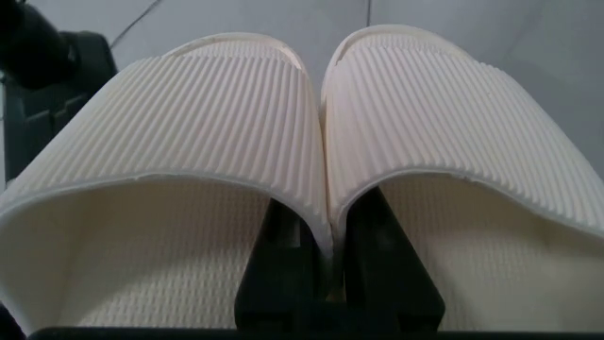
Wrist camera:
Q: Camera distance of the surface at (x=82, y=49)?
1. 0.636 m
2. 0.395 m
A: 2. 0.395 m
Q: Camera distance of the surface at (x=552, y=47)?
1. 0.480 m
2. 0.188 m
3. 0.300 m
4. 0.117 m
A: 3. 0.300 m
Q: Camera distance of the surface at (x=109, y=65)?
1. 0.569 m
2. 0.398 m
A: 2. 0.398 m
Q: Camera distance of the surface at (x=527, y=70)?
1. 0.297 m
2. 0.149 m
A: 1. 0.297 m
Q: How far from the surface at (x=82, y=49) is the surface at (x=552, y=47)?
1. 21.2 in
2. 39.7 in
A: 1. 21.2 in
